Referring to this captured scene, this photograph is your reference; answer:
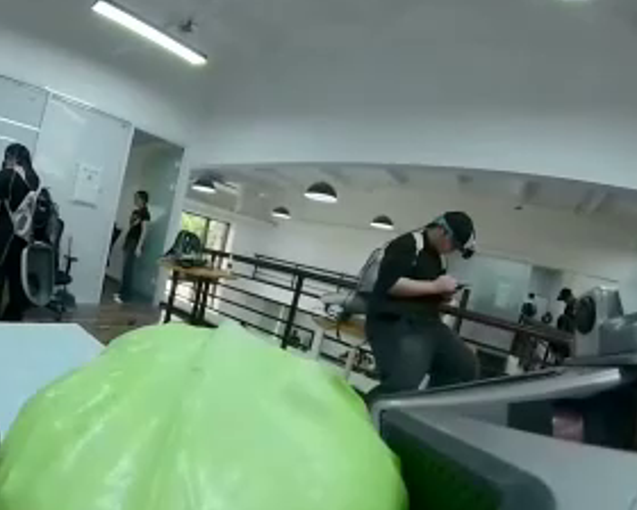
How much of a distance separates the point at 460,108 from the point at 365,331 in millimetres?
2220

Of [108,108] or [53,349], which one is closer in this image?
[53,349]

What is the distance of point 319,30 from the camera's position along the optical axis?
11.388 feet

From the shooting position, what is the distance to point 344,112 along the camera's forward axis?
11.435 feet

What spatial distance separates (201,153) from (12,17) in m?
2.73

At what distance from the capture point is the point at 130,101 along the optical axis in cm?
333.7

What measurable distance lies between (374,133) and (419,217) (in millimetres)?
1216

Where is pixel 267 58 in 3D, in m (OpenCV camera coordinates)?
(-0.489, -2.417, 3.935)

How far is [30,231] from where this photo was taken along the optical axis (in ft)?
5.64

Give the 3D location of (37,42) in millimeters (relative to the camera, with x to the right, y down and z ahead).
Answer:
(-2509, -2184, 2257)

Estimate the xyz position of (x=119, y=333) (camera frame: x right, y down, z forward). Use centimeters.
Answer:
(-176.2, 73.8, 270.6)

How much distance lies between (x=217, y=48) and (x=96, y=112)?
1.74 m

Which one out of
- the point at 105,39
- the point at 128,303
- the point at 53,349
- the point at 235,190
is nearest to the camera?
the point at 53,349

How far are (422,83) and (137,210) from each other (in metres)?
3.63

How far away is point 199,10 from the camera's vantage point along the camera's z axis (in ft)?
10.10

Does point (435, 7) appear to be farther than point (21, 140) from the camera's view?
Yes

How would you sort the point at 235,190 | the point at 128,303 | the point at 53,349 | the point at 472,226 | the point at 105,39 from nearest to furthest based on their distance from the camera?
the point at 53,349, the point at 472,226, the point at 105,39, the point at 128,303, the point at 235,190

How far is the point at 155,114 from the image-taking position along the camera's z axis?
3680 mm

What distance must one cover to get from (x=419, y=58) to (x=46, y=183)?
3849 mm

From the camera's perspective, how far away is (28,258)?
172.9 cm

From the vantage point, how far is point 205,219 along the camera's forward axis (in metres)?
4.87

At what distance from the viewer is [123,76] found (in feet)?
10.49
